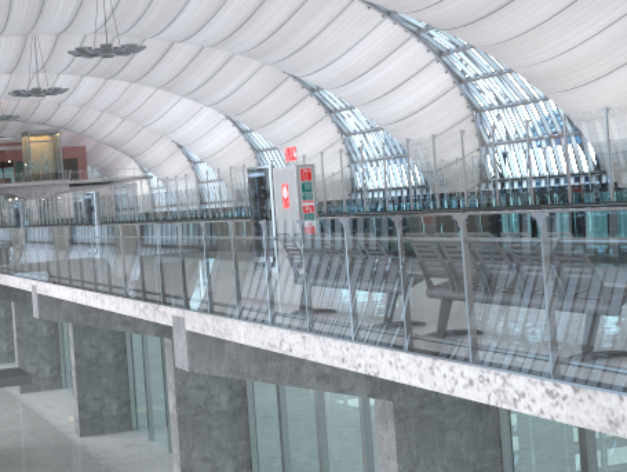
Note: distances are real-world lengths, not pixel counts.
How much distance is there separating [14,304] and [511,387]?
37467mm

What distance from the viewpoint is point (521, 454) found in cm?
1644

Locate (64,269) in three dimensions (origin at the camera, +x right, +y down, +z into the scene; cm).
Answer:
(-444, 60, 2151)

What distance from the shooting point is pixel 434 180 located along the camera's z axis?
2178 cm

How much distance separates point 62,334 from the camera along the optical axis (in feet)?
144

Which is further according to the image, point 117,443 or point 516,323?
point 117,443

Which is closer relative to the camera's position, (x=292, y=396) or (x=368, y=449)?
(x=368, y=449)

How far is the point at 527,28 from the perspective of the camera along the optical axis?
57.1m

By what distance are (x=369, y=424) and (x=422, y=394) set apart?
4.44m

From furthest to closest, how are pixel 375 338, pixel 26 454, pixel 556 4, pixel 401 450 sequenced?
pixel 556 4 > pixel 26 454 > pixel 401 450 > pixel 375 338

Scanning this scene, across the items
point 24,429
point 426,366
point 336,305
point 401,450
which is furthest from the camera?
point 24,429

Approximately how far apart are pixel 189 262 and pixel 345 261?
445 centimetres

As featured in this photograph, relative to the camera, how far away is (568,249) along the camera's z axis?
299 inches

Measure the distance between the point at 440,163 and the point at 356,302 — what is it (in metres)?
11.4

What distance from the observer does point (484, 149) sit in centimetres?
2020

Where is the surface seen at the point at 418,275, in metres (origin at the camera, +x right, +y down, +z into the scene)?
(0.78, 0.29, 9.37)

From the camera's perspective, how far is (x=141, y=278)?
16728 mm

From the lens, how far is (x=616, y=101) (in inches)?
2341

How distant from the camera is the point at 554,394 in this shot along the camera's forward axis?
7875 millimetres

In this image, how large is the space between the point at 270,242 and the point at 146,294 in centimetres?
483

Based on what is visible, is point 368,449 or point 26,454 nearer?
point 368,449

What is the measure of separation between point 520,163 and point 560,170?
3.42ft

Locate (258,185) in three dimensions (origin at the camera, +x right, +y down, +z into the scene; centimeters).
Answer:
(-100, -91, 2201)
